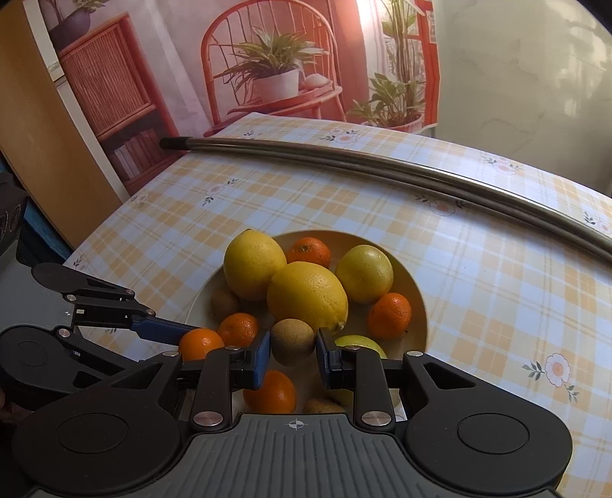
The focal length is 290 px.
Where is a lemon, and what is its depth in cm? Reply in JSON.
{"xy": [253, 256], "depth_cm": 22.7}
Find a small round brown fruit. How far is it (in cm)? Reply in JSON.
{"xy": [224, 303], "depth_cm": 23.8}
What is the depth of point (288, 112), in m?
0.769
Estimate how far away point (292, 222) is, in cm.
32.8
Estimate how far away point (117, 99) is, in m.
0.526
